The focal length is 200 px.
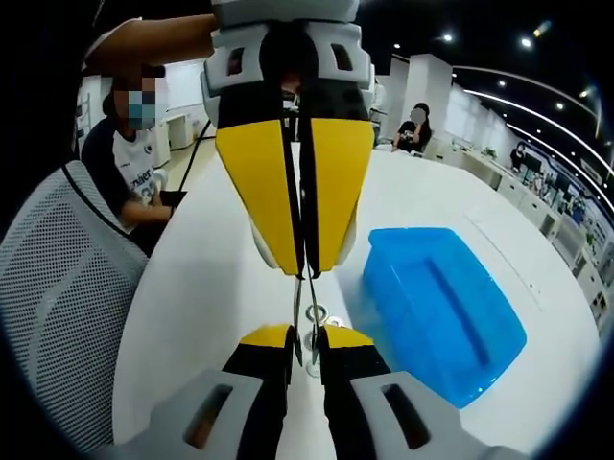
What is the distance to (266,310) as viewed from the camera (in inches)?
6.49

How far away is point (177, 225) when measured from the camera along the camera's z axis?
24.2 centimetres

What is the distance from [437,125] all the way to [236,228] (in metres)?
4.77

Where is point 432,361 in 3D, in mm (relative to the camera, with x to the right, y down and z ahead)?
(77, 80, 91)

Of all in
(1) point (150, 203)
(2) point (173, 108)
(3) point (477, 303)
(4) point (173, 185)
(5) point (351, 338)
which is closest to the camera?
(5) point (351, 338)

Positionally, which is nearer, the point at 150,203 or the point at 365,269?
the point at 365,269

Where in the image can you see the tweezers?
(298, 319)

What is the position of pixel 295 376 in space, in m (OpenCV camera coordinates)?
(-0.010, 0.103, 0.121)

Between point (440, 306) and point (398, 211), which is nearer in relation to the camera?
point (440, 306)

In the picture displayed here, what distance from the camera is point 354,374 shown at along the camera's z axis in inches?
2.41

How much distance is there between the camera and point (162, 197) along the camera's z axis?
72.6 centimetres

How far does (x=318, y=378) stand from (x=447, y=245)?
0.20m

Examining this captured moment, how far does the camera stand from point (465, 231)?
30.5cm

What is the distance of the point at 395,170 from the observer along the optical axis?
0.53m

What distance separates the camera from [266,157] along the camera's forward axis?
54mm

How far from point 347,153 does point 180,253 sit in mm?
222

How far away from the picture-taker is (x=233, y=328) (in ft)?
0.48

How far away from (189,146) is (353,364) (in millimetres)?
4625
